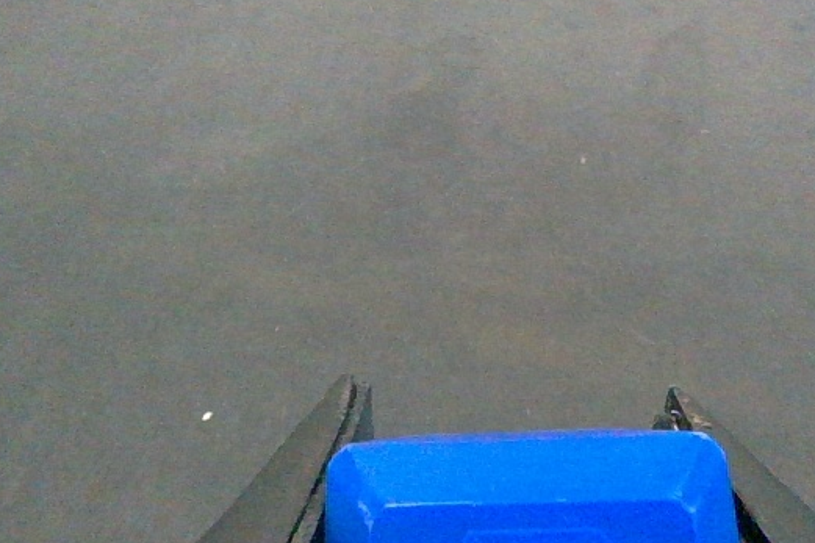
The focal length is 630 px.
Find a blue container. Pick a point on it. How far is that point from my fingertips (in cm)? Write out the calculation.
Where the fingertips would meet: at (518, 386), depth ~ 10.0 cm
Blue container: at (587, 515), depth ~ 6.0 cm
Ahead = object depth - fingertip depth = 6.0 - 10.0 = -4.0 cm
Right of the fingertips ~ 0.3 cm
Down from the fingertips ~ 0.3 cm
Straight-line distance = sqrt(ahead**2 + right**2 + down**2) = sqrt((-4.0)**2 + 0.3**2 + 0.3**2) = 4.0 cm
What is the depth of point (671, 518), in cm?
6.6
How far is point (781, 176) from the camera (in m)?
0.451
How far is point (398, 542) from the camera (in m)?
0.061
